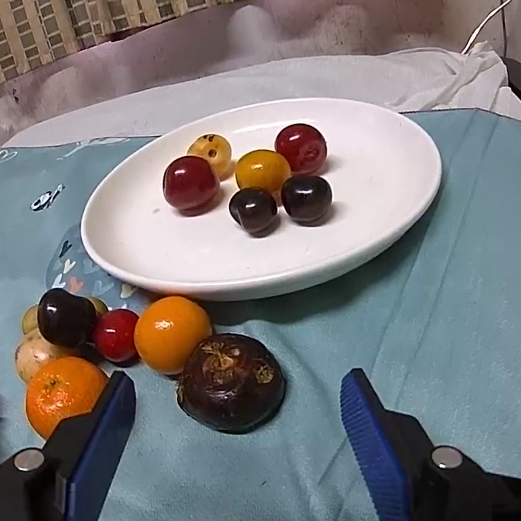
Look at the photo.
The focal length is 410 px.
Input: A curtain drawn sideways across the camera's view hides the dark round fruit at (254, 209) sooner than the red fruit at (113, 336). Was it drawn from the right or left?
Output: Right.
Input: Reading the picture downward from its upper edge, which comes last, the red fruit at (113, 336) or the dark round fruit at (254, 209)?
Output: The red fruit.
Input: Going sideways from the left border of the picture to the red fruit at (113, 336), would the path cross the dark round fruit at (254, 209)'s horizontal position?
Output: No.
